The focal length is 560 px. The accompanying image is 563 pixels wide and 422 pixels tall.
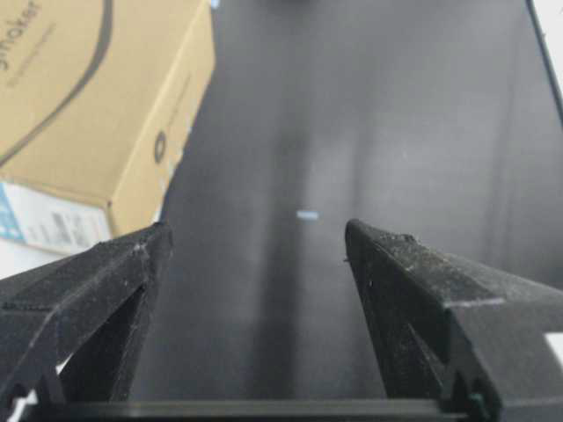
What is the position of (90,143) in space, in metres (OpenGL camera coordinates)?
(-0.111, 0.039, -0.343)

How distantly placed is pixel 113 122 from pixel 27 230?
9.0cm

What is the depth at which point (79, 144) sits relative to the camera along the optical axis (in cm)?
34.2

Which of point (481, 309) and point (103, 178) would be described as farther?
point (103, 178)

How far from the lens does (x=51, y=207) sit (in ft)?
1.086

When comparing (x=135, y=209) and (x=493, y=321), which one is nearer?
(x=493, y=321)

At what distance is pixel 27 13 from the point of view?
41.4 cm

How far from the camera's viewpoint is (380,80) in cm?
59.6

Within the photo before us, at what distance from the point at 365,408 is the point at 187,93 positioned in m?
0.395

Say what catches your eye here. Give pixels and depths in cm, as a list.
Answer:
- box (89, 98): 36.6 cm

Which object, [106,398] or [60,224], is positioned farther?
[60,224]

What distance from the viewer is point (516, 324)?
0.083 m

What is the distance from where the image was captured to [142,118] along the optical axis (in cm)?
36.2

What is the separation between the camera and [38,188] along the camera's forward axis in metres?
0.322

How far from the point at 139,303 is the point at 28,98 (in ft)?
0.884

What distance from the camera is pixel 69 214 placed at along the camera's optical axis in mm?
333

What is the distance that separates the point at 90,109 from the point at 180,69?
0.084m

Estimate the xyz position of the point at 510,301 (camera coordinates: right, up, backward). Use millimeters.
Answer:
(38, -15, -89)
